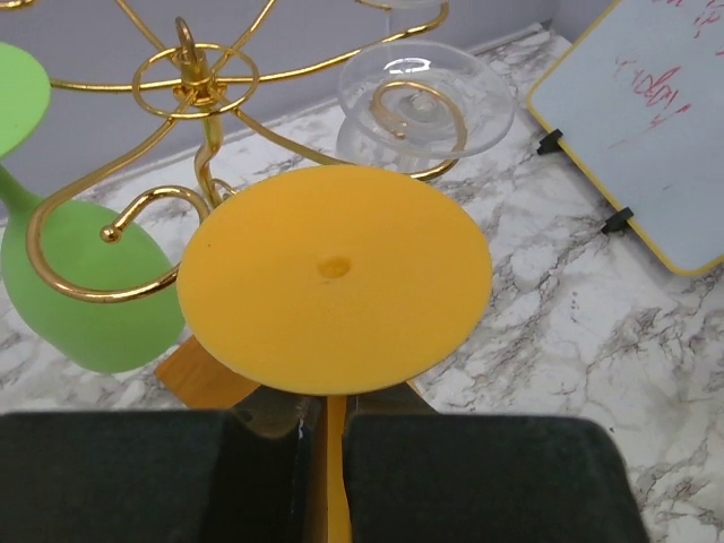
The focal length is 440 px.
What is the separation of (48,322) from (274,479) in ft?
0.757

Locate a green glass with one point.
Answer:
(89, 306)

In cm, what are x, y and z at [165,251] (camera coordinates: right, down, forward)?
(-24.1, -3.1, 53.3)

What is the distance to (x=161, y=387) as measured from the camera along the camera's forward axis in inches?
17.66

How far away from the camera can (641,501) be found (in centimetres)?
41.2

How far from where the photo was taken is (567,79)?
62.1 cm

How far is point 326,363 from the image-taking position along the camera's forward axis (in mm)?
87

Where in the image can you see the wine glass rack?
(199, 79)

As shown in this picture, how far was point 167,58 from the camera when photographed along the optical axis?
218 millimetres

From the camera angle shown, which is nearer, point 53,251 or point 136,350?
point 53,251

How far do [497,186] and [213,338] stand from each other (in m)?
0.575

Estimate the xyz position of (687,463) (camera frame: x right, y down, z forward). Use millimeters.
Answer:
(317, 184, 432)

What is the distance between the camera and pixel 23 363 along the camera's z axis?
45.5 centimetres

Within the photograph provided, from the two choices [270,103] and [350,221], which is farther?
[270,103]

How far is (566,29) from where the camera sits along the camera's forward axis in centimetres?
81.3

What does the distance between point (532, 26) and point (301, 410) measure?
0.946 metres

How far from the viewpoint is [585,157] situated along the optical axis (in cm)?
59.7

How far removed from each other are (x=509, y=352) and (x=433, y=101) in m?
0.368

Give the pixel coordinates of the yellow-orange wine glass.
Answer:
(333, 277)

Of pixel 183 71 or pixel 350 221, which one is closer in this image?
pixel 350 221
